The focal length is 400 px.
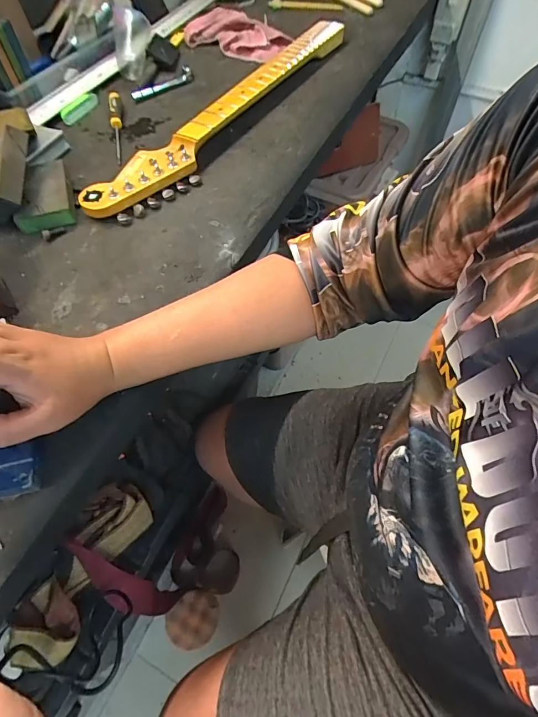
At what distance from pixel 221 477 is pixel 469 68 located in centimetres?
126.4

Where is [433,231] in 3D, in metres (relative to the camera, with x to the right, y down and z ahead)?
(0.127, -0.098, 0.311)

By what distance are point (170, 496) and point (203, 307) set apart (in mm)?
456

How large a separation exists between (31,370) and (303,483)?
0.38 meters

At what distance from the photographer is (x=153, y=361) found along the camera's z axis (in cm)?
38.5

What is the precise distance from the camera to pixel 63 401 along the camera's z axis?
1.089 feet

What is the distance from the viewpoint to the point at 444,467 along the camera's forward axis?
0.32 m

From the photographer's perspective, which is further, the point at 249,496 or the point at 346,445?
the point at 249,496

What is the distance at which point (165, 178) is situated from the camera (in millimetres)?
558

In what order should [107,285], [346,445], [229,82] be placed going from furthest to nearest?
[229,82], [346,445], [107,285]

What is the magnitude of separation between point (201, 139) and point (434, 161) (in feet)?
1.28

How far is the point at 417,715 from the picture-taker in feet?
1.25

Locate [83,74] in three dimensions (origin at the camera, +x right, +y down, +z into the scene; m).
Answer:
(-0.317, -0.486, 0.689)

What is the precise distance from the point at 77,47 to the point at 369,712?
1007mm

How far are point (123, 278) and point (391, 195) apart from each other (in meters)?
0.32

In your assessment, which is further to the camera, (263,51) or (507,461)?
(263,51)

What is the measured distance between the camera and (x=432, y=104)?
122.0 centimetres

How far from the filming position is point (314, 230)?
1.299 ft

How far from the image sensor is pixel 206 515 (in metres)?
1.03

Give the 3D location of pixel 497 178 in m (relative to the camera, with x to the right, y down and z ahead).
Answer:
(0.149, -0.117, 0.262)

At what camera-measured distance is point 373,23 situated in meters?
0.86

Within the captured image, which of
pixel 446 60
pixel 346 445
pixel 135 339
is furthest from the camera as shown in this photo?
pixel 446 60

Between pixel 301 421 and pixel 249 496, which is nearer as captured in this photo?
pixel 301 421
